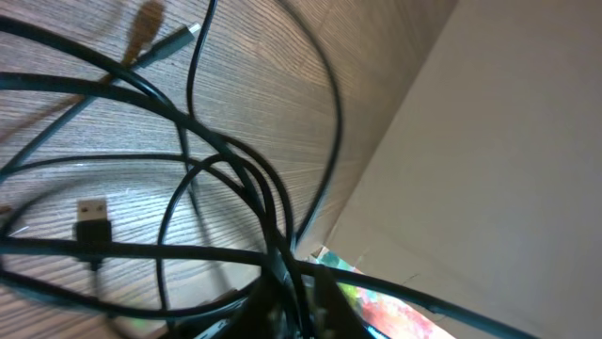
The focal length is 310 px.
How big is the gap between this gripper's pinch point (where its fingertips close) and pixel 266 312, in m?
0.033

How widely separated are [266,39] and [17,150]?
179 millimetres

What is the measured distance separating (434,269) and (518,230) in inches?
7.04

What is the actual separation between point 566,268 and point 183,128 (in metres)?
0.681

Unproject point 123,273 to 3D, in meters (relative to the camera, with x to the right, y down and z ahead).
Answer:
(-0.151, 0.088, 0.258)

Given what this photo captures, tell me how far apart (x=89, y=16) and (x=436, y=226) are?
0.667 meters

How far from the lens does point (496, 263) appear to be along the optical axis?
1.956ft

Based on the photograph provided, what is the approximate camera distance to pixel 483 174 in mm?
614

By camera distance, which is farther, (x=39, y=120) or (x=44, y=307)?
(x=44, y=307)

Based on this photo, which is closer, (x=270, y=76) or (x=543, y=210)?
(x=270, y=76)

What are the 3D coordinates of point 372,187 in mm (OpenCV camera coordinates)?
(166, 41, 721)

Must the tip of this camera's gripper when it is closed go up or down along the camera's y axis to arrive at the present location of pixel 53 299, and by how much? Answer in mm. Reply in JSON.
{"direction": "down", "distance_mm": 58}

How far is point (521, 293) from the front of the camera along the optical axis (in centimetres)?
57.6

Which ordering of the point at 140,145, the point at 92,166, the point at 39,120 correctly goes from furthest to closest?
the point at 140,145 → the point at 92,166 → the point at 39,120

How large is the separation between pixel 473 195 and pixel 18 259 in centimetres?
68.2

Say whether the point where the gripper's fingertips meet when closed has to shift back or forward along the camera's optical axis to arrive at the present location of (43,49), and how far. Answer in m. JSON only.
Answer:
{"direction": "forward", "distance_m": 0.042}

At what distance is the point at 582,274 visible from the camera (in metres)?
0.534

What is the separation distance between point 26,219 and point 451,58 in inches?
28.66

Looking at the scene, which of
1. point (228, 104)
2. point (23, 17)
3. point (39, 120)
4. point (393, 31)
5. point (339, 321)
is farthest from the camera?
point (393, 31)

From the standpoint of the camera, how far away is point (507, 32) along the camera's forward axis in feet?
1.981

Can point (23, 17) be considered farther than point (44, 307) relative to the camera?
No

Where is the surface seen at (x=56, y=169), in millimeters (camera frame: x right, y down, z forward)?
(-137, 0, 169)

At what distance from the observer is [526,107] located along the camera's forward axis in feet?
1.919

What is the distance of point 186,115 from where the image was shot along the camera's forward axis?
22.3 centimetres

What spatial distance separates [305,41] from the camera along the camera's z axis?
0.961ft

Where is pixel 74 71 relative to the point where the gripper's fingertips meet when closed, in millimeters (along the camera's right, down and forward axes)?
(-113, -84, 56)

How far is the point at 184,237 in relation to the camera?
0.301 m
